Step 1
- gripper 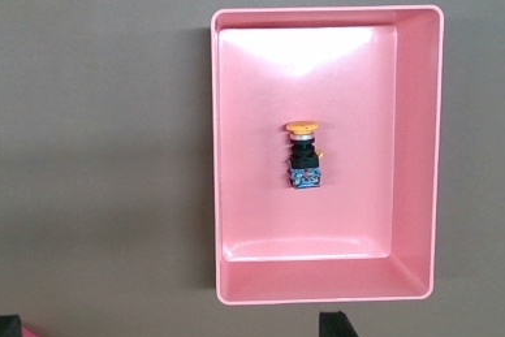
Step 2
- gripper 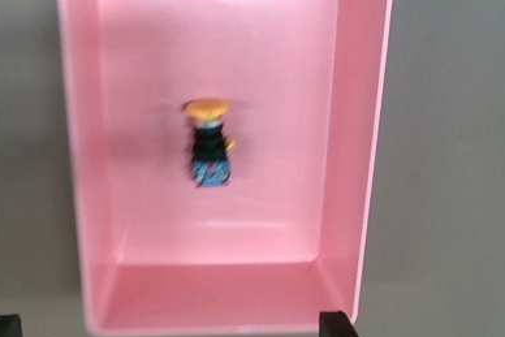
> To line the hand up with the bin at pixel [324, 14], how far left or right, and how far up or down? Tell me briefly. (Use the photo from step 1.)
Move 14.3 cm right and 14.7 cm up.
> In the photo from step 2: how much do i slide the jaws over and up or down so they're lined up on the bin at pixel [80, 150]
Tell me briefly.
That's 9.0 cm left and 2.0 cm up.
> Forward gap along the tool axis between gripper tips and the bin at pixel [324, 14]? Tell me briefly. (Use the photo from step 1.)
About 39.5 cm along the axis.
